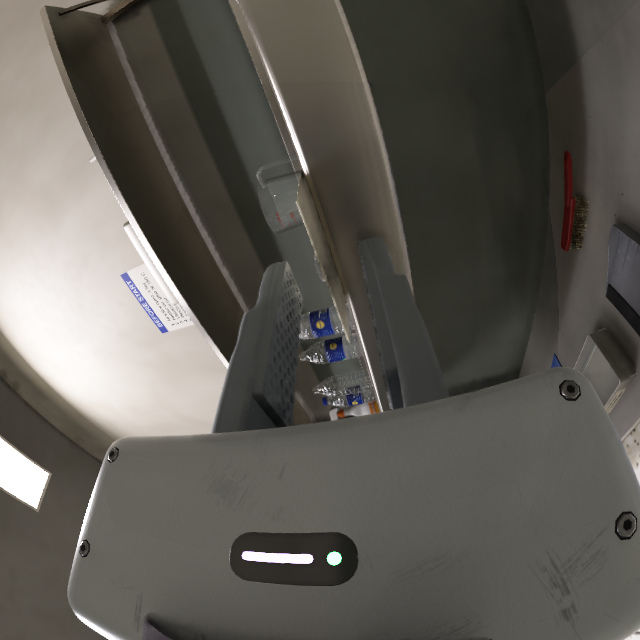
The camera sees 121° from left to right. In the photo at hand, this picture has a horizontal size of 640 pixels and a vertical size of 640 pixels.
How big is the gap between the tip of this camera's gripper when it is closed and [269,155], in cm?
70.5

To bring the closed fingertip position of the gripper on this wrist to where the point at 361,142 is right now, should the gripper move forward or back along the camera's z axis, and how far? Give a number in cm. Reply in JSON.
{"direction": "back", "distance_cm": 2.8}

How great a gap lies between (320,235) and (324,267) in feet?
0.067

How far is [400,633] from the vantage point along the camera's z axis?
21mm

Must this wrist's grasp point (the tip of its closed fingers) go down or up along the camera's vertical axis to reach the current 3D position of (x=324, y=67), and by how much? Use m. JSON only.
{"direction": "up", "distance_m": 0.072}

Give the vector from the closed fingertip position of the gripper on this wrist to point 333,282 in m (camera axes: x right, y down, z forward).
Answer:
(0.002, 0.013, -0.005)

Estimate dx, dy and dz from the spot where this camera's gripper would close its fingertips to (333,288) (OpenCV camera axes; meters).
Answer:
(0.002, 0.016, -0.010)

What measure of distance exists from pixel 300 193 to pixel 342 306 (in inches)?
2.47

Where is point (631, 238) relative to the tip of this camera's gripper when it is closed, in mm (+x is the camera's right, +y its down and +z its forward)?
(636, -138, 228)

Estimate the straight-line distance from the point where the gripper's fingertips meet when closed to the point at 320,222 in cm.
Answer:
1.8

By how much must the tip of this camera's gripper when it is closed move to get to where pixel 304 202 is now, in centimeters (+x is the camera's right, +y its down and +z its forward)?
(-1.0, -1.5, -3.2)

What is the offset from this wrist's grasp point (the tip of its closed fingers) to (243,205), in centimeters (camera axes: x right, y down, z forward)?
(-22.0, -29.3, 65.6)

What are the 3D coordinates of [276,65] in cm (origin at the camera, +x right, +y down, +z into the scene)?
(-1.8, -10.4, 9.2)

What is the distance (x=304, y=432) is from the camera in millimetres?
50

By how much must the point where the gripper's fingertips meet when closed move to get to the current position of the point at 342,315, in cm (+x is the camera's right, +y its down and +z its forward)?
(0.7, 2.8, 0.0)

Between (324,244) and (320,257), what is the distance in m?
0.024

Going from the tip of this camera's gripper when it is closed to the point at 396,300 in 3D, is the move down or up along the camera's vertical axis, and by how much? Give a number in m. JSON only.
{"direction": "down", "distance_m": 0.024}

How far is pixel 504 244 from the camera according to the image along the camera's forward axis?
2.810ft

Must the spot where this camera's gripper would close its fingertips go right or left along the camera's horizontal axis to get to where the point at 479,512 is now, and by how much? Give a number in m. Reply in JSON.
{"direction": "right", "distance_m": 0.017}

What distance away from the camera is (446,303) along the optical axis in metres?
1.019
